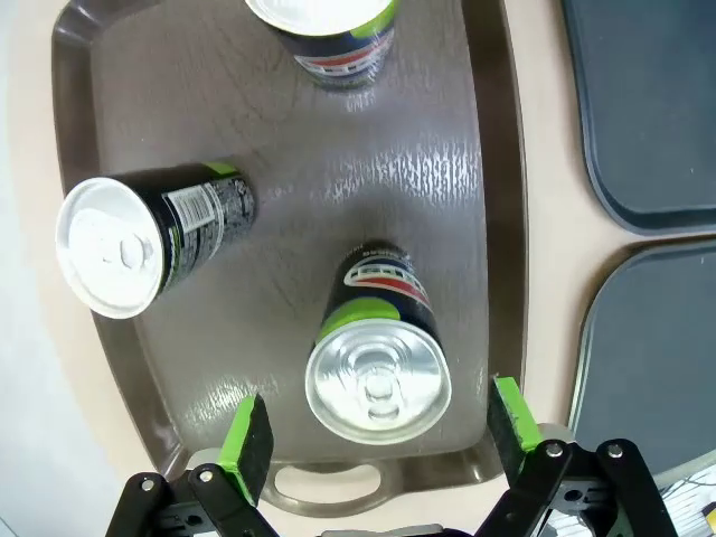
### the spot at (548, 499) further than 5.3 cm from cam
yes

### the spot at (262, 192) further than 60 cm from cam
no

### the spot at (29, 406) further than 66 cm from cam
no

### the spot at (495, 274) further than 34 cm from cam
no

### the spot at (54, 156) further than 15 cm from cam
yes

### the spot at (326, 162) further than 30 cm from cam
no

